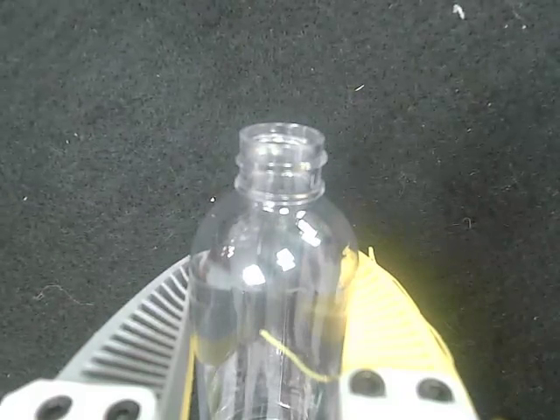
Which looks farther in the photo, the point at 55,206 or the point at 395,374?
the point at 55,206

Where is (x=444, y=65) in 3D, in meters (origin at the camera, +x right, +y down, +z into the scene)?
(0.059, -0.047, 0.135)

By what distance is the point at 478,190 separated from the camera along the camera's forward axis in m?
0.142

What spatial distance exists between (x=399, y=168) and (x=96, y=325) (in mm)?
132

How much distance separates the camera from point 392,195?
0.144 m

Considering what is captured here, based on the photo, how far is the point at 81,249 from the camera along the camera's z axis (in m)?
0.155

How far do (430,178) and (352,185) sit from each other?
0.027m

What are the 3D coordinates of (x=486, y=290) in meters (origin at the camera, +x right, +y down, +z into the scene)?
(0.081, 0.032, 0.149)

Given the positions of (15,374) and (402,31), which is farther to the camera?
(15,374)

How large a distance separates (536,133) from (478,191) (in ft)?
0.089

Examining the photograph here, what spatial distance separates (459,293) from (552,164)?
0.056 metres

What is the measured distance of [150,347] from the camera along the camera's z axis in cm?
8.9

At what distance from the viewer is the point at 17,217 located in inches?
6.05

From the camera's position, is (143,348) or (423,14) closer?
(143,348)

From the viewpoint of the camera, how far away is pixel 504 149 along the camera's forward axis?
13.9 centimetres

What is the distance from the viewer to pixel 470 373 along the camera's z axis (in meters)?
0.155

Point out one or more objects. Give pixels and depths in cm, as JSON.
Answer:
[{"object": "black fabric-covered bench", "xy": [88, 105], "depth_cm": 14.4}]

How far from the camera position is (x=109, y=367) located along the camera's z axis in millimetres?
83
